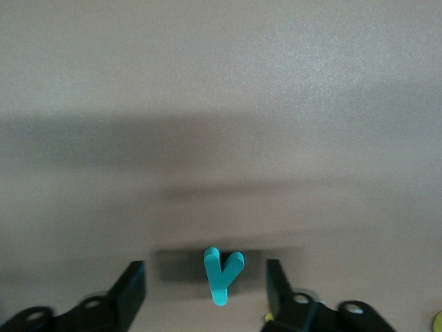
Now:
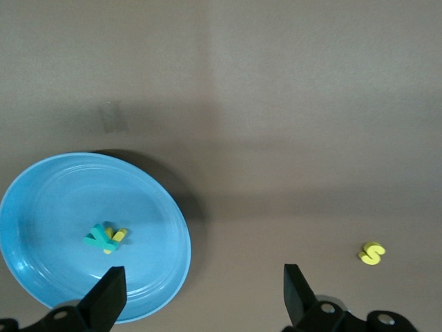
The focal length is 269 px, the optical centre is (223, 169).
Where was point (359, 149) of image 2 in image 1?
[229, 134]
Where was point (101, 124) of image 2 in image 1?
out of view
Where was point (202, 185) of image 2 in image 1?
out of view
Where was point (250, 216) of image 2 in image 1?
[59, 268]
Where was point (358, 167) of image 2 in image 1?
[233, 167]
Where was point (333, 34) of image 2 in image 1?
out of view
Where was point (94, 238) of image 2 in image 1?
out of view
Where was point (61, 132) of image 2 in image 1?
out of view
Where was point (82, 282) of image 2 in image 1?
out of view
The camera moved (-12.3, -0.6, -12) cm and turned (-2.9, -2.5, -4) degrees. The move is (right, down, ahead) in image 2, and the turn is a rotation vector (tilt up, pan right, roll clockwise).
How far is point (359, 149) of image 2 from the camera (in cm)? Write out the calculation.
In image 1: (229, 134)
Lens distortion: small
Without the rotation = (229, 134) rotated by (2.9, 2.5, 4) degrees = (244, 121)
Disparity in x = 244 − 359 = -115 px
Pixels from centre = 244 − 223 = 21 px
Depth = (focal length × move right − pixels from centre × move ahead) ÷ disparity = (269 × (-12.3) − 21 × (-12)) ÷ (-115) = (-3308.7 − (-252)) ÷ (-115) = -3056.7 ÷ (-115) = 26.6 cm
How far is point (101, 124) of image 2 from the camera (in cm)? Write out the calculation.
In image 1: out of view, so can't triangulate
Estimated depth ≈ 26.2 cm
